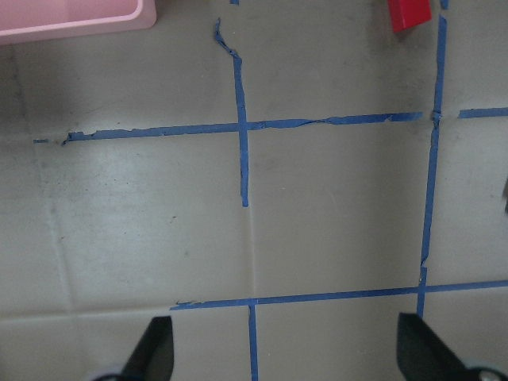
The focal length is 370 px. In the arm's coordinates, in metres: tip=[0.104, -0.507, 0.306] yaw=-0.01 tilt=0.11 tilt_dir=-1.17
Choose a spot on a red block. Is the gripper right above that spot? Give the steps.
Red block: pixel (408, 13)
Going straight down, the gripper lands at: (256, 189)
Error right in the image ≈ 0.164 m
Error up in the image ≈ 0.191 m
Image right, in the arm's axes = (cos(yaw), sin(yaw)) = (cos(-0.01), sin(-0.01)) = (1.000, -0.010)
Image up, in the arm's axes = (-sin(yaw), cos(yaw)) = (0.010, 1.000)
Move = error right × image right + error up × image up = 0.164 × (1.000, -0.010) + 0.191 × (0.010, 1.000) = (0.166, 0.189) m
Goal = tip + move = (0.104, -0.507) + (0.166, 0.189) = (0.270, -0.318) m
Length of the move = √(0.166² + 0.189²) = 0.252 m
Lined up (within 0.02 m)? 0.252 ≥ 0.02, so no
